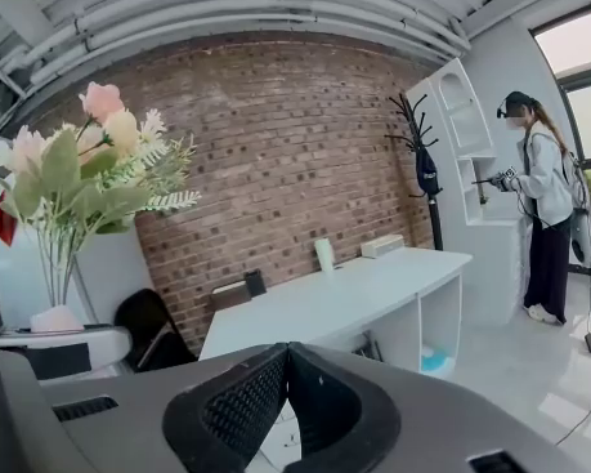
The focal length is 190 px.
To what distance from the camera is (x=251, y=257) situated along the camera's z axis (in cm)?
109.0

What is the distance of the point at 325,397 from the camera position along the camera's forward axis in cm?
6.7

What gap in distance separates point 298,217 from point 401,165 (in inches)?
37.16

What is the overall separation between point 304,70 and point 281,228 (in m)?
1.142

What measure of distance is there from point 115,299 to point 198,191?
68.8 cm

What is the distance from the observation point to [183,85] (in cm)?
94.3

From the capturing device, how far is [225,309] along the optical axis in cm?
91.8

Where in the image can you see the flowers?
[85,173]

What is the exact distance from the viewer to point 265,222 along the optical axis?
3.642 ft

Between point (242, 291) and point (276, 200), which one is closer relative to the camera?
point (242, 291)

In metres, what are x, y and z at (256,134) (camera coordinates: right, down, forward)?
(-0.224, -0.609, 1.082)

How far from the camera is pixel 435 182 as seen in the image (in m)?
1.126

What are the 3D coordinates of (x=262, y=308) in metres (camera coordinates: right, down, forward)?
(-0.153, 0.332, 0.848)

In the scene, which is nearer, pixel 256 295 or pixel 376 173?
pixel 256 295

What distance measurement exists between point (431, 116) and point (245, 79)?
1365 mm

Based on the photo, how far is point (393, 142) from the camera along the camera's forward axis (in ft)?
4.488

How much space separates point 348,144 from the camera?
1253 mm

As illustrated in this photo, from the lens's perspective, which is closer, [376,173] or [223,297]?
[223,297]
